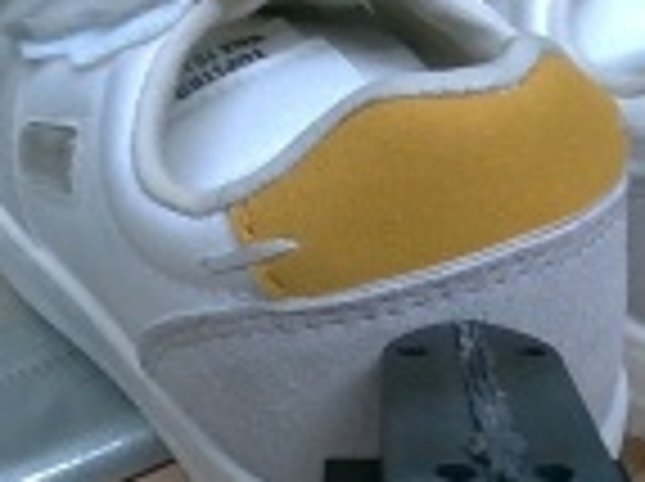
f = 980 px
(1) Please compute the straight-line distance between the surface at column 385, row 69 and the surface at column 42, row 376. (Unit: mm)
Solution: about 93 mm
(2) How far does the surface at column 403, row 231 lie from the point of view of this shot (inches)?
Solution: about 3.6 in
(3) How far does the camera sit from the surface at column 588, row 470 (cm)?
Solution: about 7.6 cm
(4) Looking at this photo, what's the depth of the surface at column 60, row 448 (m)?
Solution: about 0.165 m
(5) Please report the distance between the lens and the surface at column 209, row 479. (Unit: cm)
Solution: about 12.6 cm
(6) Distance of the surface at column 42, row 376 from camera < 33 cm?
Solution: yep
